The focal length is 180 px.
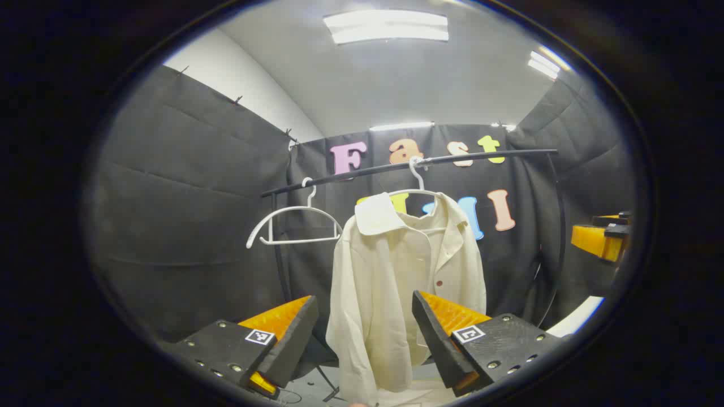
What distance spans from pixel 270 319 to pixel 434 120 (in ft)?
10.17

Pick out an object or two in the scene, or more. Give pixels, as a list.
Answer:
- white hanger (413, 169)
- empty hanger (294, 223)
- cream shirt (396, 282)

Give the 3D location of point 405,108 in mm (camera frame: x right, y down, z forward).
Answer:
(662, -1612, 2281)

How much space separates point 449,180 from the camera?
1.02m

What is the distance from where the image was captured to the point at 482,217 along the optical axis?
869 mm

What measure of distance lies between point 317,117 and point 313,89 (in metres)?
0.63

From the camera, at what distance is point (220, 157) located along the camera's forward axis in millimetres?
740

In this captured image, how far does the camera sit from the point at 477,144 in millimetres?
1009

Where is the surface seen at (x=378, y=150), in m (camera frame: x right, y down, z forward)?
(0.130, -0.453, 1.282)

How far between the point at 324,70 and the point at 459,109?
1993mm

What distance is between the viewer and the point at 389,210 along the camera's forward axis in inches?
12.62

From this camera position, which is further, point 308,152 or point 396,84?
point 396,84

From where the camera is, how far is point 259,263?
0.86 m

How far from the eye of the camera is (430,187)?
1.05 meters

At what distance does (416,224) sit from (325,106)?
100.35 inches

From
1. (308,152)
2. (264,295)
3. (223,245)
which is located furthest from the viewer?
(308,152)

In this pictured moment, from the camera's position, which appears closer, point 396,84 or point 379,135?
point 379,135

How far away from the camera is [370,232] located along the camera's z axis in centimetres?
29.2
